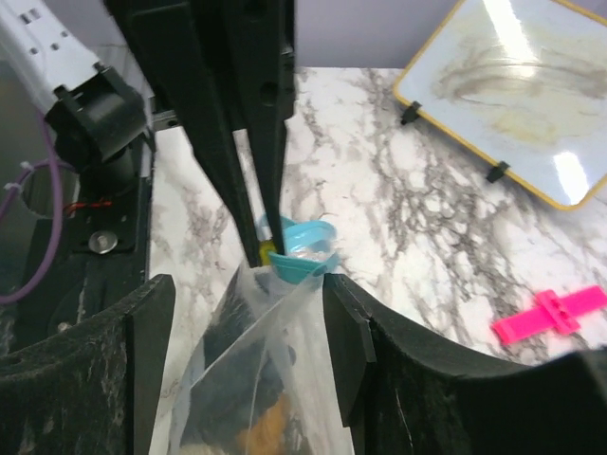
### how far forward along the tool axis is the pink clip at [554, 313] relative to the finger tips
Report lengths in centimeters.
about 13.1 centimeters

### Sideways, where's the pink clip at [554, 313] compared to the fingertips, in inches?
12.7 inches right

